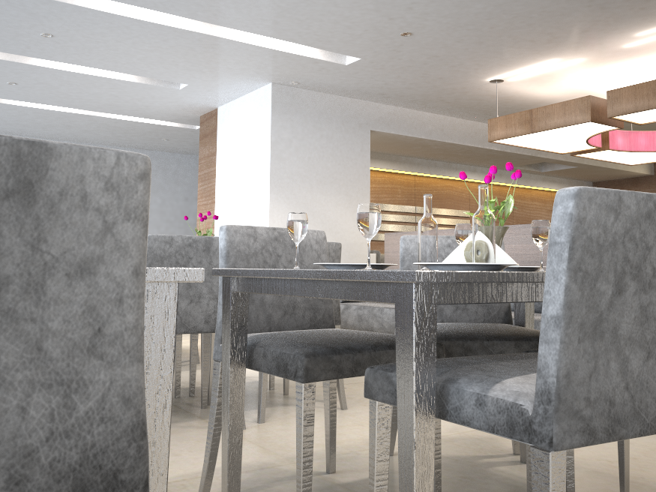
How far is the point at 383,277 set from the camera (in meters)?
1.12

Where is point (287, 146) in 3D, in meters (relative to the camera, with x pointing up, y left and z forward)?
(1.01, 0.41, 6.67)

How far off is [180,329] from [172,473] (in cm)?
61

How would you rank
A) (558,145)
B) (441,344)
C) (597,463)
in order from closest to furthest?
(441,344) → (597,463) → (558,145)

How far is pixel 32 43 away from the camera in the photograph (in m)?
5.47

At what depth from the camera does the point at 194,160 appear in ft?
35.9

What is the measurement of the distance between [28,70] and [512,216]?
7.22 m

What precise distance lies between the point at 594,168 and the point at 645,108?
16.2 ft

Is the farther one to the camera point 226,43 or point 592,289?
point 226,43

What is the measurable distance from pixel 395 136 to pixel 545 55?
2264mm

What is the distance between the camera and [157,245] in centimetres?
251

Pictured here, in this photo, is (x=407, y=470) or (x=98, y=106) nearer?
(x=407, y=470)

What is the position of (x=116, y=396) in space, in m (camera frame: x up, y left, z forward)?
(-0.16, 0.23, 0.73)

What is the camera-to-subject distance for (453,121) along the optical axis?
7986 millimetres

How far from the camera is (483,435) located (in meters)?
2.63

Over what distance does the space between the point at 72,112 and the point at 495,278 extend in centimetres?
782

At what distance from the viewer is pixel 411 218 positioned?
9.23 m

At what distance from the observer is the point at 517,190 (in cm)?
1052

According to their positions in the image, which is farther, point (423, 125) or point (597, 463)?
point (423, 125)

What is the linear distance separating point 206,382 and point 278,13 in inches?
113

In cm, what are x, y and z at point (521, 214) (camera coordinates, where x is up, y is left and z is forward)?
(51, -309, 1055)

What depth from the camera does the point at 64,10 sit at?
187 inches

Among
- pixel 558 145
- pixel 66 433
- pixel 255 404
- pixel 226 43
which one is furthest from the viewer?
pixel 558 145
